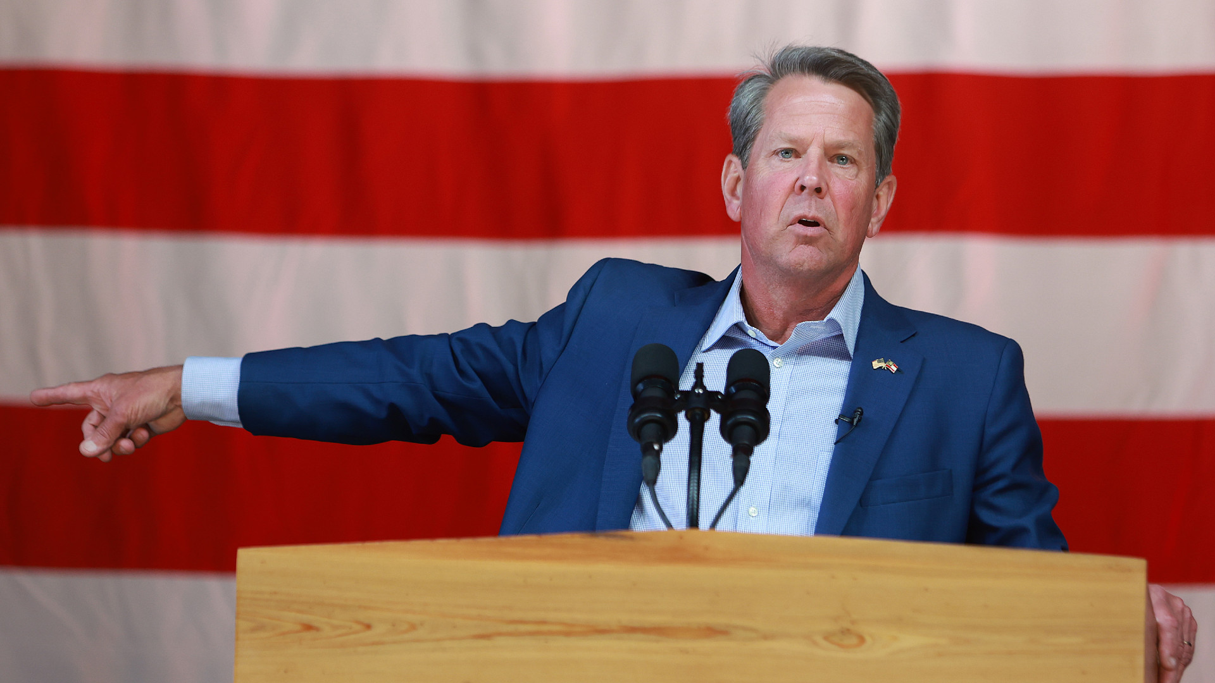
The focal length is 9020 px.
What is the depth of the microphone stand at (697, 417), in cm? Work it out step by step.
Opposite edges: (701, 363), (690, 527)
True span parallel to the image plane ≈ 16.1 cm
Span in pixels = √((701 - 690)² + (527 - 363)²) = 164 px
Depth = focal length · true span / span in pixels = 9020 · 16.1 / 164 = 885.5 cm
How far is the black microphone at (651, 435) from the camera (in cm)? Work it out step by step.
Opposite edges: (666, 346), (663, 522)
True span parallel to the image plane ≈ 17.3 cm
Span in pixels = √((666 - 663)² + (522 - 346)²) = 176 px
Depth = focal length · true span / span in pixels = 9020 · 17.3 / 176 = 886.6 cm
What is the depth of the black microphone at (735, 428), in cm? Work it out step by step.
Opposite edges: (756, 350), (709, 529)
True span parallel to the image plane ≈ 18.0 cm
Span in pixels = √((756 - 709)² + (529 - 350)²) = 185 px
Depth = focal length · true span / span in pixels = 9020 · 18.0 / 185 = 877.6 cm
